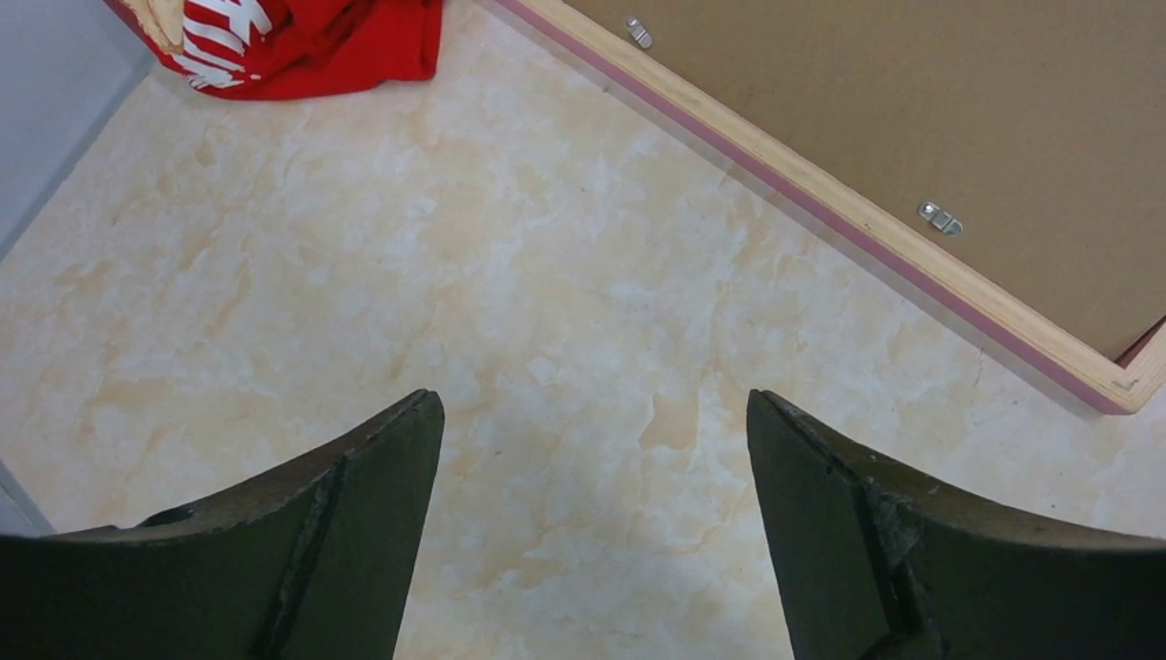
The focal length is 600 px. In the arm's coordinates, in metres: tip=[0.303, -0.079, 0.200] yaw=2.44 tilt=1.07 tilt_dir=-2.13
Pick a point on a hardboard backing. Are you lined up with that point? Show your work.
Hardboard backing: at (974, 106)
Going straight down, the gripper lands at: (678, 423)
Offset right in the picture ≈ 0.161 m
Offset up in the picture ≈ 0.165 m
Picture right, in the arm's axes = (cos(yaw), sin(yaw)) = (cos(2.44), sin(2.44)) = (-0.764, 0.645)
Picture up, in the arm's axes = (-sin(yaw), cos(yaw)) = (-0.645, -0.764)
Move = offset right × picture right + offset up × picture up = 0.161 × (-0.764, 0.645) + 0.165 × (-0.645, -0.764) = (-0.229, -0.022) m
Goal = tip + move = (0.303, -0.079) + (-0.229, -0.022) = (0.074, -0.101) m
Distance to move = √((-0.229)² + (-0.022)²) = 0.230 m
Lined up (within 0.02 m)? 0.230 ≥ 0.02, so no
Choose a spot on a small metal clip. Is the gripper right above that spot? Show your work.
Small metal clip: at (637, 30)
Going straight down, the gripper lands at: (678, 423)
Offset right in the picture ≈ -0.017 m
Offset up in the picture ≈ 0.231 m
Picture right, in the arm's axes = (cos(yaw), sin(yaw)) = (cos(2.44), sin(2.44)) = (-0.764, 0.645)
Picture up, in the arm's axes = (-sin(yaw), cos(yaw)) = (-0.645, -0.764)
Move = offset right × picture right + offset up × picture up = -0.017 × (-0.764, 0.645) + 0.231 × (-0.645, -0.764) = (-0.136, -0.187) m
Goal = tip + move = (0.303, -0.079) + (-0.136, -0.187) = (0.167, -0.266) m
Distance to move = √((-0.136)² + (-0.187)²) = 0.231 m
Lined up (within 0.02 m)? 0.231 ≥ 0.02, so no
